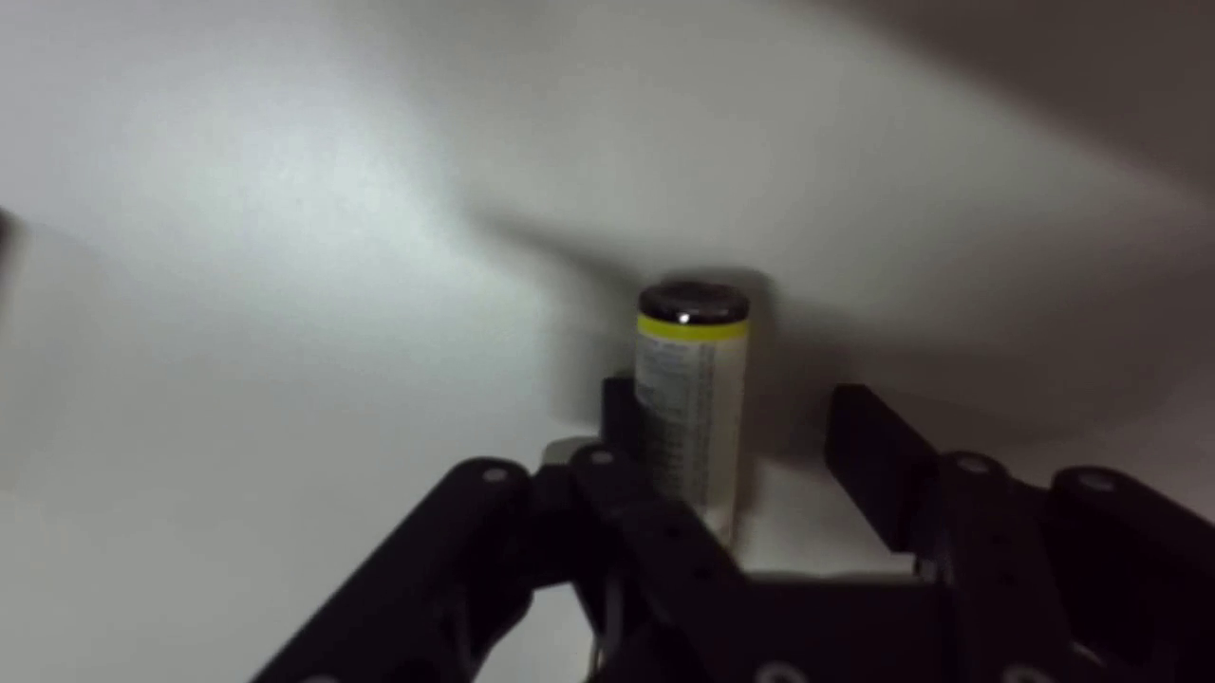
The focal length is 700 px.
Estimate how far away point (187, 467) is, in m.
0.19
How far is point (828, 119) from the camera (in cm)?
14.9
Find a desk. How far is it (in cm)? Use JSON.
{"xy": [236, 379], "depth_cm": 17.7}
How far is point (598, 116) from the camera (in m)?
0.15
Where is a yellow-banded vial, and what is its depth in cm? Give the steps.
Pixel: (691, 407)
Edges: (642, 408), (741, 415)
Size in the image = sqrt((741 - 642)^2 + (415 - 408)^2) = 99 px
Physical size: about 2.2 cm
Distance = focal length * physical size / size in the image = 700 * 2.2 / 99 = 15.6 cm
